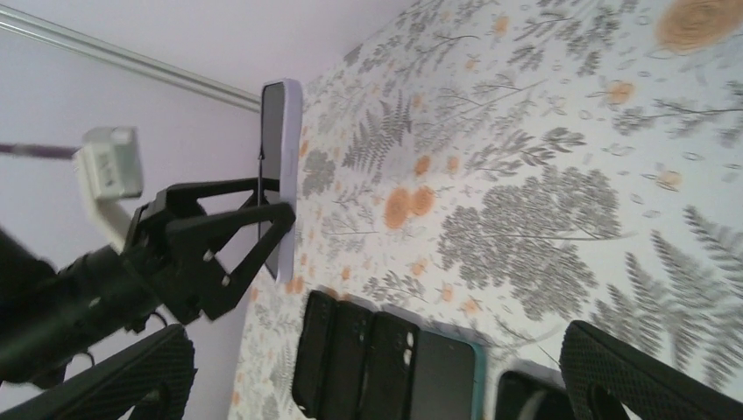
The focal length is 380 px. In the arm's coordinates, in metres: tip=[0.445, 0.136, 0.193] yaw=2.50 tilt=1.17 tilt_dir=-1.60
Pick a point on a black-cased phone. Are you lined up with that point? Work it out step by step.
Black-cased phone: pixel (391, 356)
Going straight down, the gripper lands at: (671, 362)
Offset right in the image: about -0.231 m
Offset up in the image: about 0.011 m
Image right, in the arm's axes = (cos(yaw), sin(yaw)) = (cos(2.50), sin(2.50)) = (-0.801, 0.598)
Image up, in the arm's axes = (-sin(yaw), cos(yaw)) = (-0.598, -0.801)
Move = offset right * image right + offset up * image up = -0.231 * (-0.801, 0.598) + 0.011 * (-0.598, -0.801) = (0.178, -0.147) m
New position = tip + move = (0.445, 0.136) + (0.178, -0.147) = (0.623, -0.011) m
Distance to move = sqrt(0.178^2 + (-0.147)^2) = 0.231 m
Lined up (within 0.02 m)? 0.231 >= 0.02, so no
